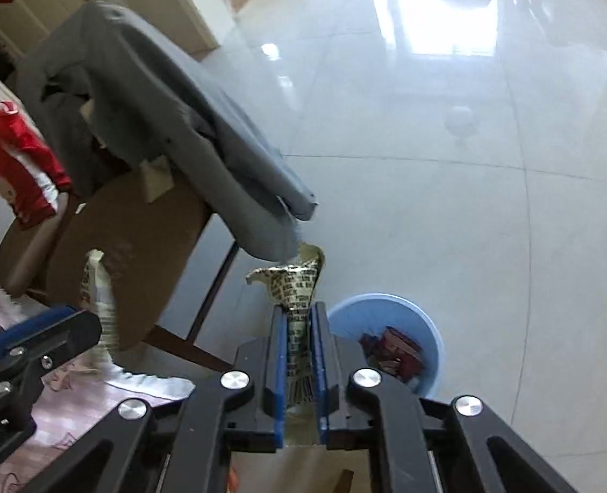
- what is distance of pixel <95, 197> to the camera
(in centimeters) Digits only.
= 71.9
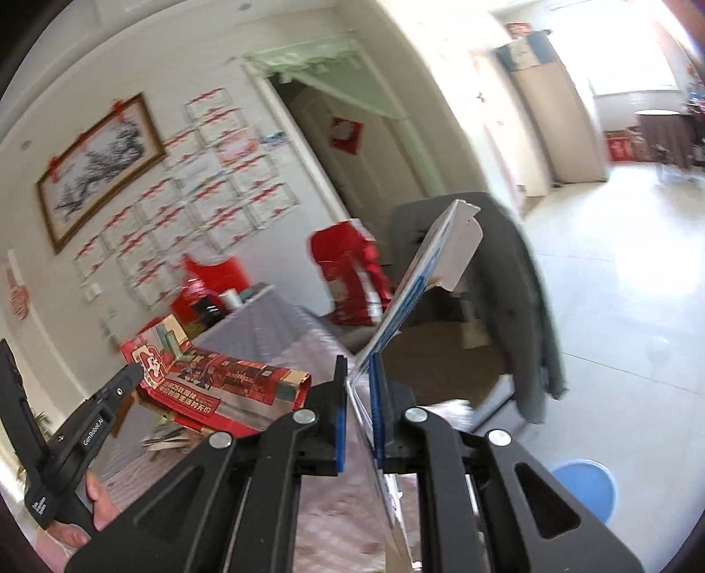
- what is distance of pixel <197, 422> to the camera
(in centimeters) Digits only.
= 18.8
